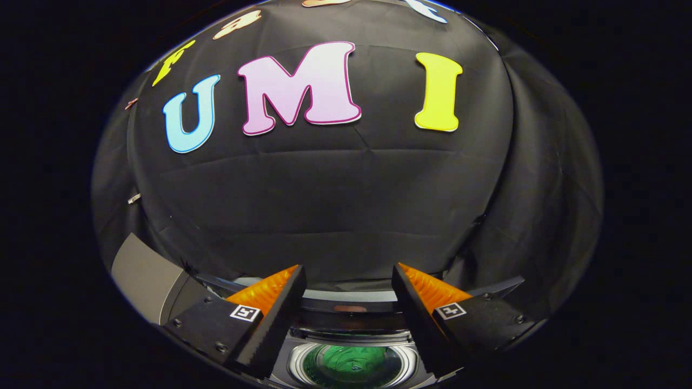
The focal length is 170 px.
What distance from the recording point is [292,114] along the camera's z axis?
1.518 ft

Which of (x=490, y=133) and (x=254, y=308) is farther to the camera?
(x=490, y=133)

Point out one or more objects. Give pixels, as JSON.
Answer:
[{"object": "plain grey panel", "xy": [143, 278]}]

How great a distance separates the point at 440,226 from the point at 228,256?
3.758 ft

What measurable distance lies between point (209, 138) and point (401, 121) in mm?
715

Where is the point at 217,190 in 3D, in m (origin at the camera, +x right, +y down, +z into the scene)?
(-0.582, -0.032, 0.589)

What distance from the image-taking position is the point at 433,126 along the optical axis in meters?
0.498

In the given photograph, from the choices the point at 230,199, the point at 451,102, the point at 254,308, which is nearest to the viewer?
the point at 254,308

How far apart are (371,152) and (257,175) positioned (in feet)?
1.374

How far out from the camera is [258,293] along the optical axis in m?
0.088

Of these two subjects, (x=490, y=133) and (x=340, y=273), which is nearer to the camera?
(x=490, y=133)

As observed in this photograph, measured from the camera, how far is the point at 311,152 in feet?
1.778

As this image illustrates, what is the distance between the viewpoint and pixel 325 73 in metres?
0.392

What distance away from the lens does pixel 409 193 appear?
0.631 meters

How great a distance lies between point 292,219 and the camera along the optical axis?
0.675 meters

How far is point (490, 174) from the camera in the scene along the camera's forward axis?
23.47 inches

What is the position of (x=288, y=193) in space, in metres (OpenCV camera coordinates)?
(-0.232, -0.018, 0.617)

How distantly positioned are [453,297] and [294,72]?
0.645 meters
